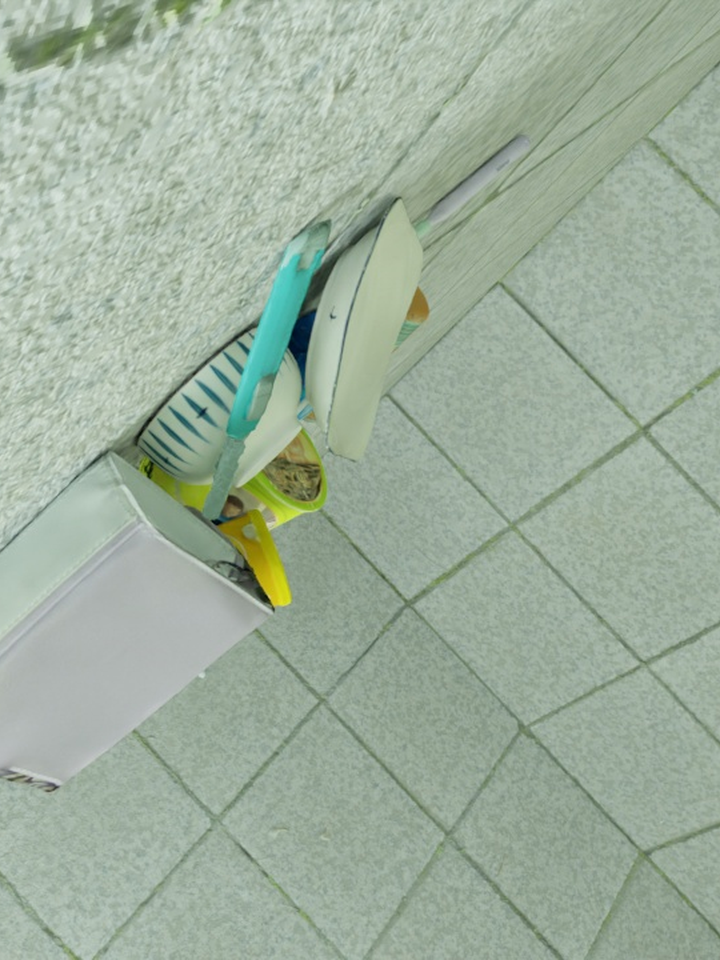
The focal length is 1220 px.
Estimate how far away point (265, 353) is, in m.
0.70
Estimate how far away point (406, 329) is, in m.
1.01
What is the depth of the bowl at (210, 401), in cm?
78.8
